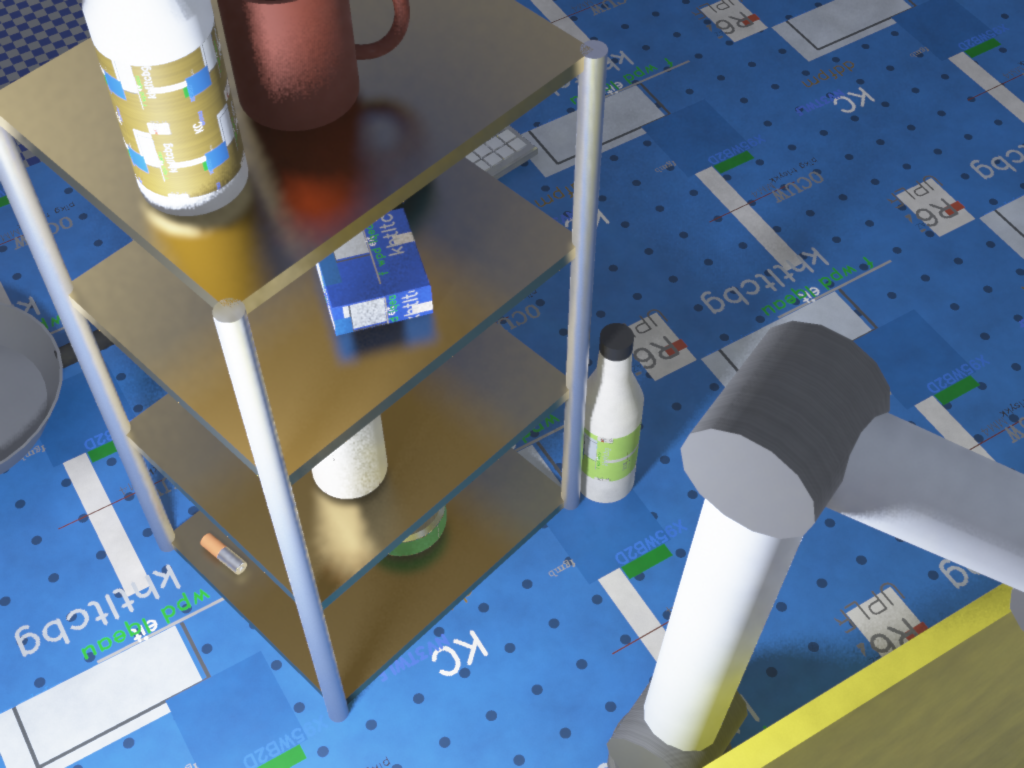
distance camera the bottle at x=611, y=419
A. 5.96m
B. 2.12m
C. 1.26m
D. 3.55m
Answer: C
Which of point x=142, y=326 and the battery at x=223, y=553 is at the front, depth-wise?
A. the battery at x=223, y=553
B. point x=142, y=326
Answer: B
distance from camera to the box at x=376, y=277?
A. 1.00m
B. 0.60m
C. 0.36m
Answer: A
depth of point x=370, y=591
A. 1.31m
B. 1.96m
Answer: A
